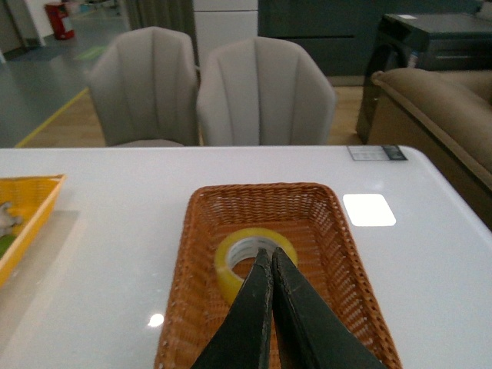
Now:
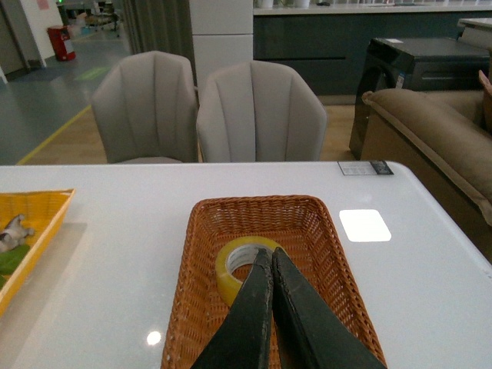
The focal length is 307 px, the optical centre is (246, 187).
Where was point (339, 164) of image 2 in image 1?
[348, 148]
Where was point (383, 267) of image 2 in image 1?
[396, 261]
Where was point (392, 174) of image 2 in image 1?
[406, 159]
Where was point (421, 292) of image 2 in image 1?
[438, 289]
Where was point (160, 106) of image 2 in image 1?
[159, 86]
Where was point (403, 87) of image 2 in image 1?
[415, 66]
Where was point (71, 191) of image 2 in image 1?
[60, 176]
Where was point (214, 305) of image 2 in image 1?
[213, 303]
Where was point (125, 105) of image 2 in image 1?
[123, 85]
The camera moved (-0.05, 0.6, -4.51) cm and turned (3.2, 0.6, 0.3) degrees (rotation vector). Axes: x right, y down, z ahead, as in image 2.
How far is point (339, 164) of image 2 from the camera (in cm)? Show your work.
Match in image 1: (348, 148)
Lens distortion: small
With the camera's turn undone = (348, 148) rotated by (-3.2, -0.6, -0.3) degrees = (344, 165)
Disparity in x = 344 - 339 = 5 px, too small to triangulate
Depth ≈ 84.9 cm
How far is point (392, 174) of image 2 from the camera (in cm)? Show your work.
Match in image 1: (406, 159)
Lens distortion: small
With the camera's turn undone = (406, 159) rotated by (-3.2, -0.6, -0.3) degrees = (401, 176)
Disparity in x = 401 - 392 = 9 px, too small to triangulate
Depth ≈ 80.6 cm
